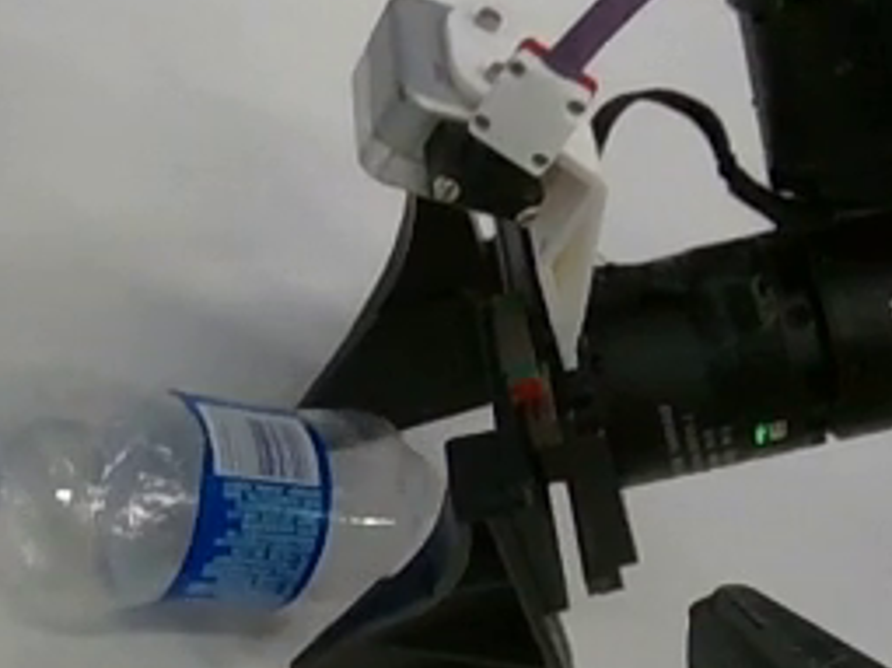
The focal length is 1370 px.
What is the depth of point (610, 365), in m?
0.331
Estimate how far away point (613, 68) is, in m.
0.596
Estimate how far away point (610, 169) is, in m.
0.576
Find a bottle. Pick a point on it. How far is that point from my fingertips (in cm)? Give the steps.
Where the fingertips would meet: at (309, 603), depth ≈ 14.9 cm
Bottle: at (92, 501), depth ≈ 35.6 cm
Forward = object depth − fingertip depth = 35.6 − 14.9 = 20.7 cm
Right of the fingertips ≈ -6.4 cm
Down from the fingertips ≈ -0.4 cm
Straight-line distance = √(forward² + right² + down²) = √(20.7² + (-6.4)² + (-0.4)²) = 21.7 cm
